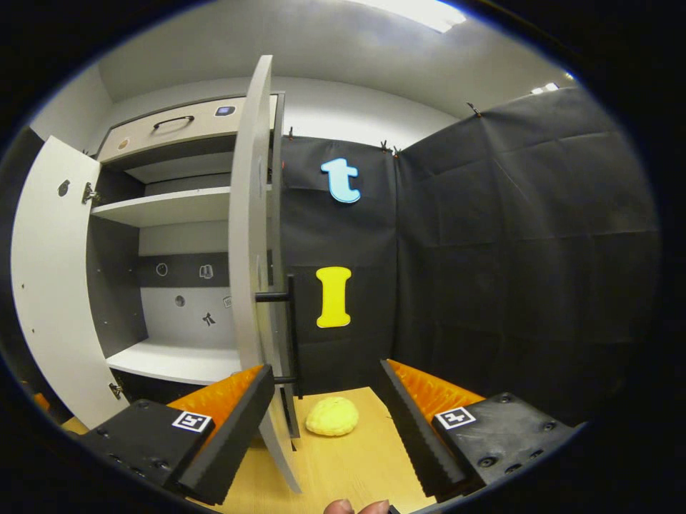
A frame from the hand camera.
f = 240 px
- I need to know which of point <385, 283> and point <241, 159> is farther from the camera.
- Point <385, 283>
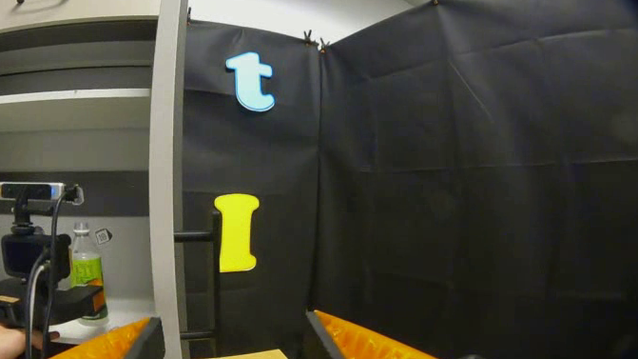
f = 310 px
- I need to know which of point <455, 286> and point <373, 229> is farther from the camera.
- Point <373, 229>
